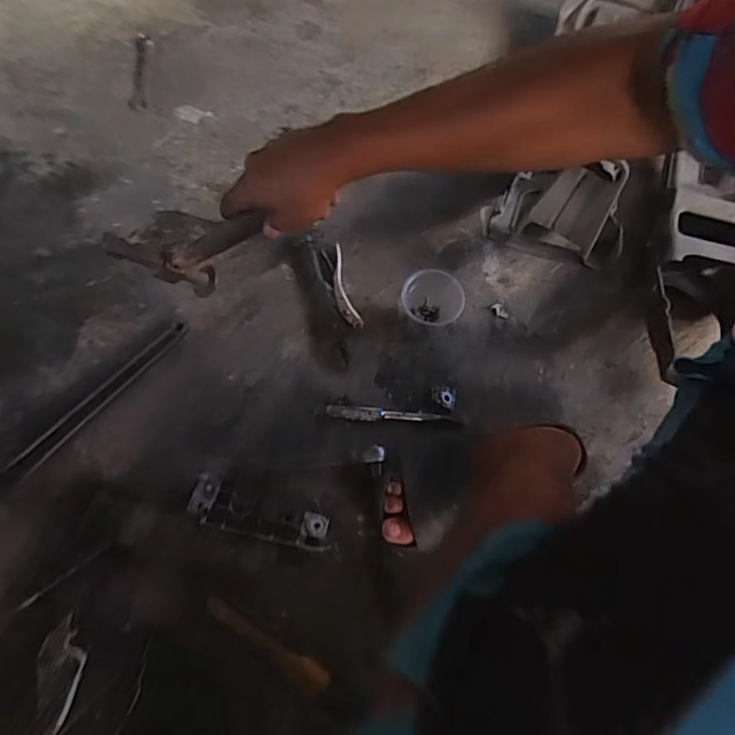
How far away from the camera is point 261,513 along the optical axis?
65.9cm

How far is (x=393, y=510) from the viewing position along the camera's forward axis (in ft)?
2.077

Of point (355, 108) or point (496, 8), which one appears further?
point (496, 8)

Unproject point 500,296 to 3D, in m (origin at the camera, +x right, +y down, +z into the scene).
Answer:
(0.194, -0.103, 0.791)

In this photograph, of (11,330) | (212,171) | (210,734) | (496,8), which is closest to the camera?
(210,734)

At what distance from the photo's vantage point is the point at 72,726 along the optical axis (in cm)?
58.9

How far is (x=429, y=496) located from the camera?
63.1 cm

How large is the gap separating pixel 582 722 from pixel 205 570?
1.666 ft

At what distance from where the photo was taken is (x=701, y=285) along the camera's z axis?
77.4cm

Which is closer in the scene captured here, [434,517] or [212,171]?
[434,517]

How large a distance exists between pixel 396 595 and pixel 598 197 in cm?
51.1

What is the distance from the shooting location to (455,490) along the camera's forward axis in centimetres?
63.7

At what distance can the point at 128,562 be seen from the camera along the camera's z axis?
62.8cm

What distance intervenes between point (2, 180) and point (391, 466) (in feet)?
2.702

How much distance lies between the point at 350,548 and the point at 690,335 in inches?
22.48

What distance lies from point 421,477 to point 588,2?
0.897 metres

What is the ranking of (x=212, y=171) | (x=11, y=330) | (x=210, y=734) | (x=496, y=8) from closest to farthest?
(x=210, y=734) → (x=11, y=330) → (x=212, y=171) → (x=496, y=8)

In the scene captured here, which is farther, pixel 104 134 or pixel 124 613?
pixel 104 134

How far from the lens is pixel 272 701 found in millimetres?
580

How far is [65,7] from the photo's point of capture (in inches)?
42.51

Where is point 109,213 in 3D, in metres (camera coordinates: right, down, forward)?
(-0.414, -0.247, 0.868)

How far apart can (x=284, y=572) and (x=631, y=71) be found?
1.916ft

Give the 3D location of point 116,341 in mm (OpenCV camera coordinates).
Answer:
(-360, -37, 775)
